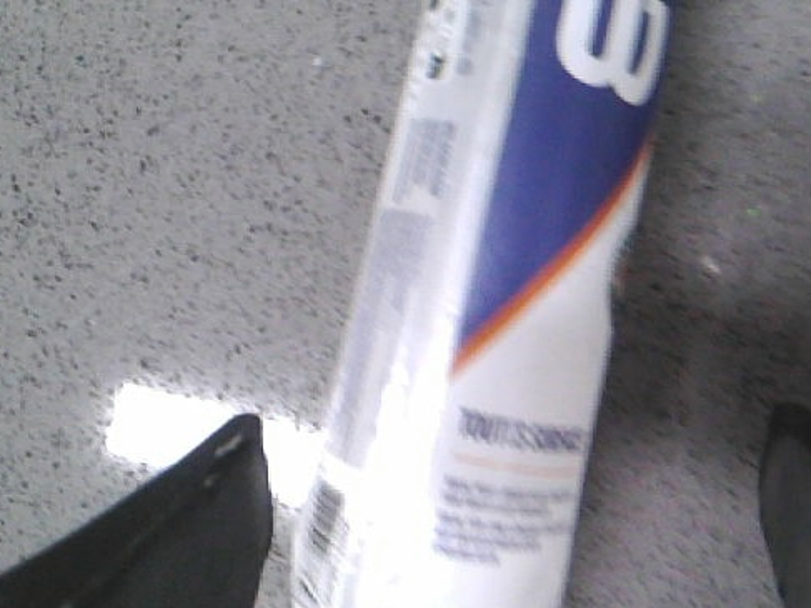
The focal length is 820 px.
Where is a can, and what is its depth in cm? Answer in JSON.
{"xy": [433, 528], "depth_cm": 18.7}
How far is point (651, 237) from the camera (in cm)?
27.4
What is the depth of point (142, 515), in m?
0.085
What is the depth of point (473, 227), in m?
0.191
